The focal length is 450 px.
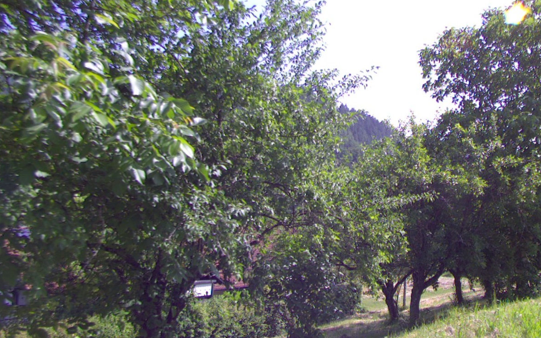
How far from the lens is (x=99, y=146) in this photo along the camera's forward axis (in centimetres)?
357

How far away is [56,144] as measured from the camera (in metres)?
3.72

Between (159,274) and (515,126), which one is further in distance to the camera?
(515,126)

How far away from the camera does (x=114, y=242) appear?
4.70 metres

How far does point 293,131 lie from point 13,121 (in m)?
3.07

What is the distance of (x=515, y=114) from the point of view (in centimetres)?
993

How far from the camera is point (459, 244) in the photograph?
10.1m

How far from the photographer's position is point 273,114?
6.36m

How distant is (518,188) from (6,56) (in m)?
8.65

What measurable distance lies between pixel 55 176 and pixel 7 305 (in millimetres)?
25689

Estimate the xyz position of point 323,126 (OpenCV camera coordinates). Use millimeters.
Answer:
(670, -496, 5612)

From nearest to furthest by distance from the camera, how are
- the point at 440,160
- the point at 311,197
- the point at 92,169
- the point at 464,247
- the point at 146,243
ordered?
the point at 92,169, the point at 146,243, the point at 311,197, the point at 440,160, the point at 464,247

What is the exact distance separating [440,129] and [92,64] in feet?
29.1

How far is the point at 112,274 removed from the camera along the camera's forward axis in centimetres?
617

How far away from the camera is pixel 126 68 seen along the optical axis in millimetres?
3565

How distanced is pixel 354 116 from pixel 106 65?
2724mm

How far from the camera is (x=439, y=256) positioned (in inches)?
403

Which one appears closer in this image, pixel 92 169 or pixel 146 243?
pixel 92 169

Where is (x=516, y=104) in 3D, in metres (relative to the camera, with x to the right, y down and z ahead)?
(6.81, -1.72, 12.04)

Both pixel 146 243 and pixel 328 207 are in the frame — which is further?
pixel 328 207

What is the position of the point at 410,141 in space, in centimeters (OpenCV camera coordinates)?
(291, -56, 921)

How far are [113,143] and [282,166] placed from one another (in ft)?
7.19

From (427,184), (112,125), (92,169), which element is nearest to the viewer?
(112,125)
